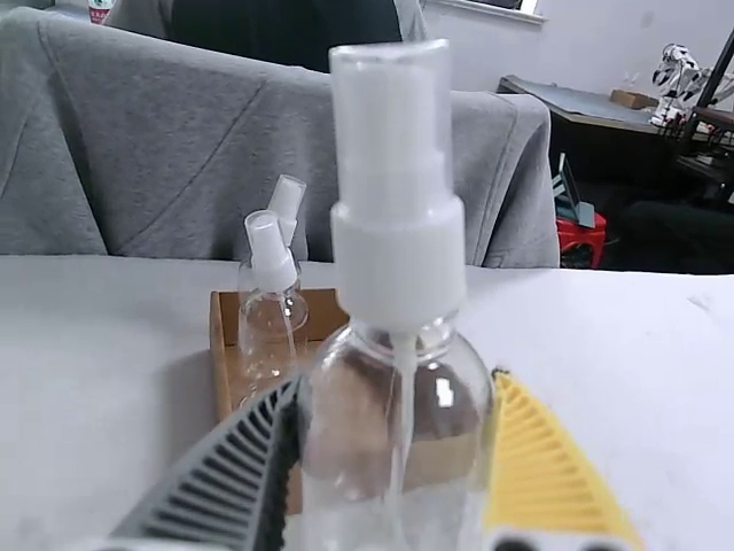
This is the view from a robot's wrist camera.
Depth-wise, the spot at pixel column 544, row 505 or the spot at pixel column 272, row 100: which comes first? Use a full sentence.

Between the spot at pixel column 544, row 505 and the spot at pixel column 272, row 100, the one more in the foreground is the spot at pixel column 544, row 505.

Depth-wise, the spot at pixel column 420, row 387 or the spot at pixel column 598, row 72: which comes first? Use a full sentence.

Between the spot at pixel column 420, row 387 and the spot at pixel column 598, row 72, the one more in the foreground is the spot at pixel column 420, row 387.

Please report the distance between the lens and the capped bottle near column 396, row 230. Measure in centimetres. No need to be exact. Use a full sentence.

The depth of the capped bottle near column 396, row 230 is 8 centimeters.

How far is the spot at pixel column 408, row 240 from me, looking through this camera in centimetres? No need to be exact. Use a full sentence.

From the look of it, the spot at pixel column 408, row 240 is 9 centimeters from the camera.

The spot at pixel column 403, row 185 is how far from the camera in centimetres? No need to be exact. Use a full sentence.

The camera depth at the spot at pixel column 403, row 185 is 8 centimeters.

